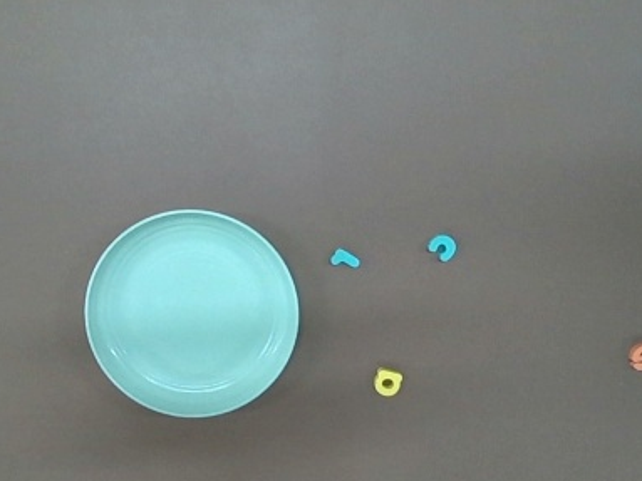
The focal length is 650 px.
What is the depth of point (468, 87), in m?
0.590
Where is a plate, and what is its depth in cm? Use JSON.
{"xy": [191, 299], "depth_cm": 62.1}
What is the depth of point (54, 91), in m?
0.589
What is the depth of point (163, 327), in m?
0.626
